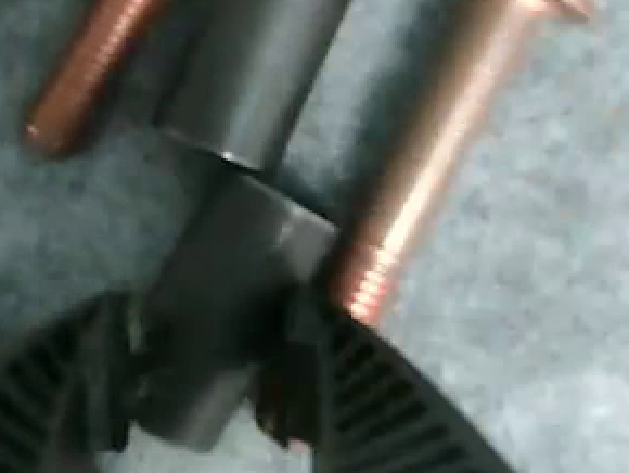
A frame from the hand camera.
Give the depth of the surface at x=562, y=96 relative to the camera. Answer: 5.2 inches.
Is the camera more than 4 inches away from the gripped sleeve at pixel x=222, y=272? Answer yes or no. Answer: Yes.
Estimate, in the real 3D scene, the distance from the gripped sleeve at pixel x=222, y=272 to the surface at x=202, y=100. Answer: 0.8 inches.
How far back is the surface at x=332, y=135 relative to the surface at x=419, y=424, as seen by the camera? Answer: 1.2 inches.
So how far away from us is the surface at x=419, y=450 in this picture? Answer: 3.9 inches.
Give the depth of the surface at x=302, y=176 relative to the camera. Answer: 5.2 inches.
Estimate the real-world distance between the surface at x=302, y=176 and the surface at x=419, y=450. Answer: 1.8 inches.
